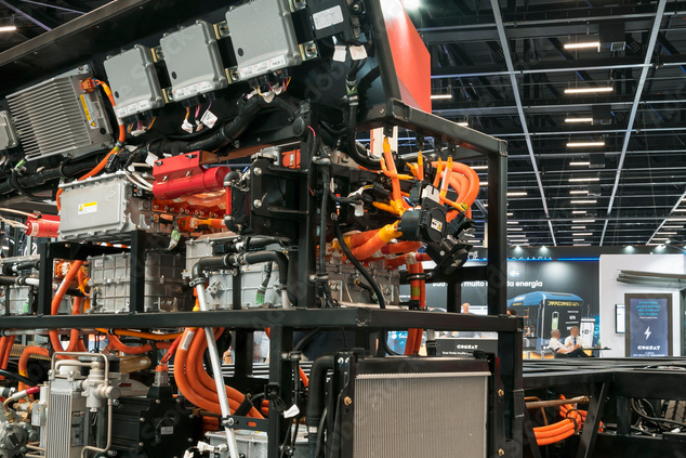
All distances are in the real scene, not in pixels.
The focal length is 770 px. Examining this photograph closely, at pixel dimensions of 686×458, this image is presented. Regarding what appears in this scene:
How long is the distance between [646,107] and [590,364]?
14702mm

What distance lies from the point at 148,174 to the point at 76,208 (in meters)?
0.32

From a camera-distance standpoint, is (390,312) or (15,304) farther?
(15,304)

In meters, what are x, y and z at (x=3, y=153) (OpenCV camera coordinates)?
(-1.65, -0.36, 3.97)

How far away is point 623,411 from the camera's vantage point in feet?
10.6

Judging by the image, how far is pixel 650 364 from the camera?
4.63 meters

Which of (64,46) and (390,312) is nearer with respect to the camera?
(390,312)

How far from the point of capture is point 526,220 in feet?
99.5

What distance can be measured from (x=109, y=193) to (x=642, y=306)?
14258 millimetres

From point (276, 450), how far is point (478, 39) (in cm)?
1144

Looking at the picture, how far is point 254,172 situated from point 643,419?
93.4 inches

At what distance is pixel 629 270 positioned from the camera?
648 inches

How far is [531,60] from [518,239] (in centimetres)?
2232

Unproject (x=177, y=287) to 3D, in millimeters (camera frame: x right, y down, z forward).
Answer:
(-633, 228, 3046)

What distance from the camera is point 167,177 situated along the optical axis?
3.01 metres

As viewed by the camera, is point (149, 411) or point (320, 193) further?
point (149, 411)

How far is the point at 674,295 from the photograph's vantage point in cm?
1593

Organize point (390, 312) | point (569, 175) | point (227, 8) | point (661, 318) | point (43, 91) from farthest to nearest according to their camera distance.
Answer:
point (569, 175) → point (661, 318) → point (43, 91) → point (227, 8) → point (390, 312)

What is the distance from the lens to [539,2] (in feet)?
44.0

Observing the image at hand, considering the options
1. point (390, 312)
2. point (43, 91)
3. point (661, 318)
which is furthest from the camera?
point (661, 318)

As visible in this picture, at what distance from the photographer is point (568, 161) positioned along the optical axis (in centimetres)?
2147

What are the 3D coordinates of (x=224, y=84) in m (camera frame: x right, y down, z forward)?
(-0.41, -0.50, 2.76)

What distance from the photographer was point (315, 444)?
6.69 ft
